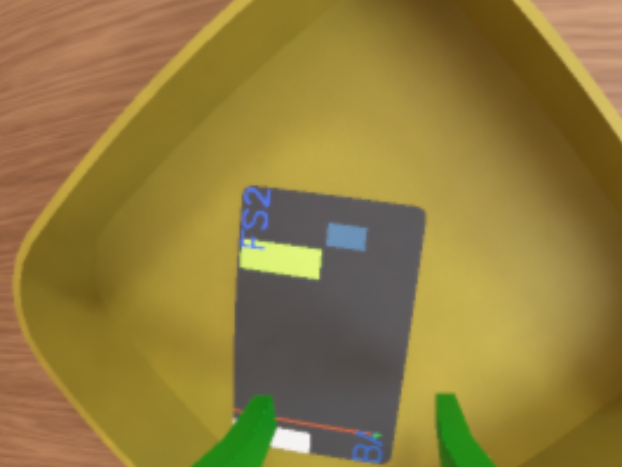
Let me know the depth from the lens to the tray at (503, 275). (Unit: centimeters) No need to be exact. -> Around 13 centimeters
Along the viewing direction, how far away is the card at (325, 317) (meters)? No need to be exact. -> Around 0.15 meters
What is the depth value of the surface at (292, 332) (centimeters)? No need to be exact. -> Around 15 centimeters
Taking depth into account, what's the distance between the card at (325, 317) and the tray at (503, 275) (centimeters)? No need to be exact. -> Around 5 centimeters
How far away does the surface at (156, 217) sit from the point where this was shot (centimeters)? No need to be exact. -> Around 15 centimeters
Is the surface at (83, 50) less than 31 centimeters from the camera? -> Yep
